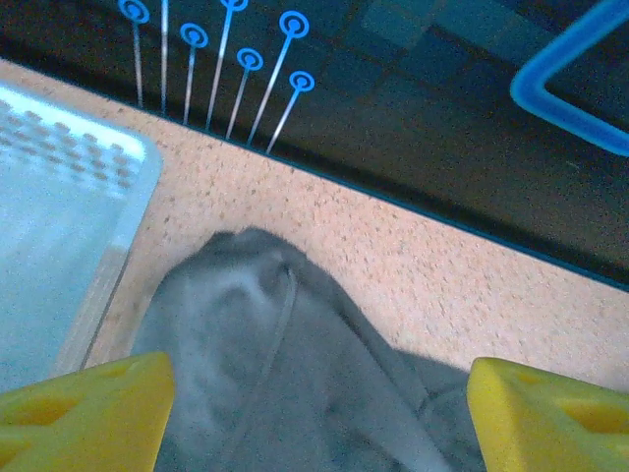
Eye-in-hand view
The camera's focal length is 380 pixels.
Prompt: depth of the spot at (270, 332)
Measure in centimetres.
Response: 25.1 centimetres

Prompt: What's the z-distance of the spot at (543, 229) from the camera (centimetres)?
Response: 37.8 centimetres

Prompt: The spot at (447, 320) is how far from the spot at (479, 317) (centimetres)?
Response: 3.7 centimetres

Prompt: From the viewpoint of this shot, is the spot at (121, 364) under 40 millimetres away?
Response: nope

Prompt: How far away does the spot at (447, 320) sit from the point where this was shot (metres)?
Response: 0.346 metres

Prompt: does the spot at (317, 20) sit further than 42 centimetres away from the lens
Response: nope

